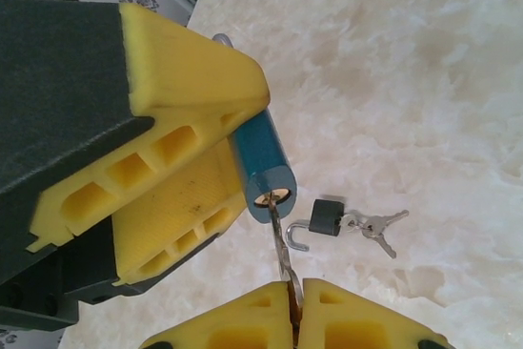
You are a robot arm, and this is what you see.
The vertical direction in the picture that takes the small dark padlock at column 327, row 215 to the blue padlock at column 260, row 160 is up.
the depth move for the small dark padlock at column 327, row 215 to reach the blue padlock at column 260, row 160, relative to the camera, is closer
